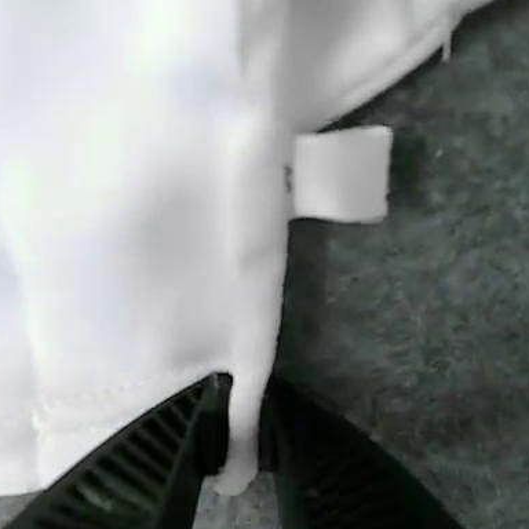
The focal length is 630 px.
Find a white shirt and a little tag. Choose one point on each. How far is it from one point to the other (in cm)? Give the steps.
White shirt: at (39, 172), depth ≈ 11.3 cm
Little tag: at (342, 172), depth ≈ 11.1 cm
Gap across the image ≈ 5.4 cm
Depth gap = 11.3 − 11.1 = 0.2 cm
Straight-line distance = √(gap across the image² + depth gap²) = √(5.4² + 0.2²) = 5.4 cm
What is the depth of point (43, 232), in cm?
11.6
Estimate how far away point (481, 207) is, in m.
0.124
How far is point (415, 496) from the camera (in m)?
0.094
